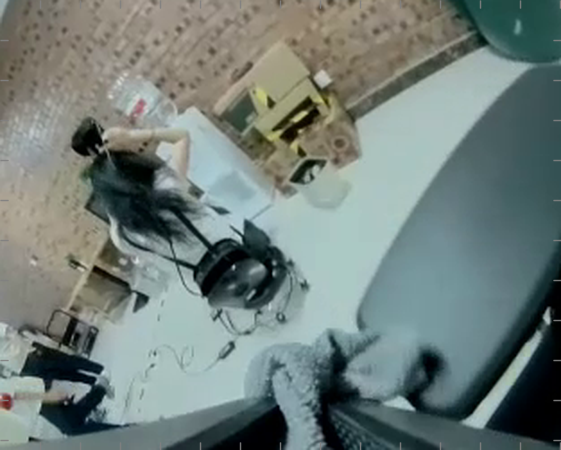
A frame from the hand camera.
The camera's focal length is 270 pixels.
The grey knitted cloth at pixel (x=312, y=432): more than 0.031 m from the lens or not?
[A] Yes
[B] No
A
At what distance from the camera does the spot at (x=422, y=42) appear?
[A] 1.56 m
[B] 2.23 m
A
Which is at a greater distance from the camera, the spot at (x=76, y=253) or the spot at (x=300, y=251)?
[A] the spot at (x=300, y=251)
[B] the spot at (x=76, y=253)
B
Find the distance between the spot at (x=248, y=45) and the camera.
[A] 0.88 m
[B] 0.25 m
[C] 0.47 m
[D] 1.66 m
D
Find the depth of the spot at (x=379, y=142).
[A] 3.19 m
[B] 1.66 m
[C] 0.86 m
B
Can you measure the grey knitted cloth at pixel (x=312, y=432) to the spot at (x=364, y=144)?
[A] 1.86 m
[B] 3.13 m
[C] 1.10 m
A
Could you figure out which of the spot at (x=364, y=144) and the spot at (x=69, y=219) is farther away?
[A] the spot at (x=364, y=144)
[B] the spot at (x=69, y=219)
B
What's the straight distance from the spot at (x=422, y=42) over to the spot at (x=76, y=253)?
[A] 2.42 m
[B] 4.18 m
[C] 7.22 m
B
